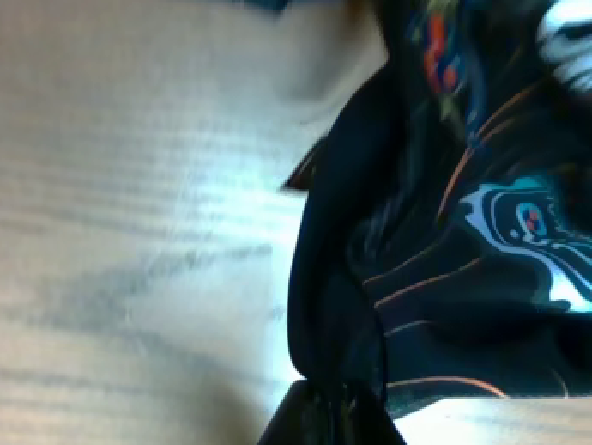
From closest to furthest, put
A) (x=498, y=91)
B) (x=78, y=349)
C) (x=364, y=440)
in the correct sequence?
(x=364, y=440), (x=498, y=91), (x=78, y=349)

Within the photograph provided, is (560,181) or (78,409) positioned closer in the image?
(560,181)

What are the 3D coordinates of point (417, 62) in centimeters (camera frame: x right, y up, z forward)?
(4.1, 5.4, 18.5)

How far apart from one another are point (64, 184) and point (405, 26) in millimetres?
142

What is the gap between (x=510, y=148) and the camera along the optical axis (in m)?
0.194

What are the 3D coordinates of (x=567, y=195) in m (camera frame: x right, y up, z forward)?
(0.098, 0.010, 0.196)

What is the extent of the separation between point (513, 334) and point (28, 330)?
7.91 inches

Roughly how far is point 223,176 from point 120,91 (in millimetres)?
48

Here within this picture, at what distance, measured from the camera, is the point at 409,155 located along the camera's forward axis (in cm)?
19.2

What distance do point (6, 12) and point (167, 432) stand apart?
0.627ft

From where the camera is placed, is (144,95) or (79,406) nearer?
(144,95)

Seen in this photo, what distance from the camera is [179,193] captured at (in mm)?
222

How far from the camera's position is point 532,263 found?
0.179 metres

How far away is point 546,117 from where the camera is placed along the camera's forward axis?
19.5 cm

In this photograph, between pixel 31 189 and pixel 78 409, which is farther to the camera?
pixel 78 409

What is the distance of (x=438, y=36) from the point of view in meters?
0.182

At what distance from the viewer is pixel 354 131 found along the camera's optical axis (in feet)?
0.634

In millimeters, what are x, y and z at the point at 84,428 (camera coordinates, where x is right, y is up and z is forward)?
(-99, -97, 271)

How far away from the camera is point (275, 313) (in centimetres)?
24.3

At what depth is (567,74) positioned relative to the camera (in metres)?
0.190

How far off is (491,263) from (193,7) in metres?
0.134

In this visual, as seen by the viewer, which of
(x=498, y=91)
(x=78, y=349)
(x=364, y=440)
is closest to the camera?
(x=364, y=440)

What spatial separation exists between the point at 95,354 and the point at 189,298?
53 millimetres
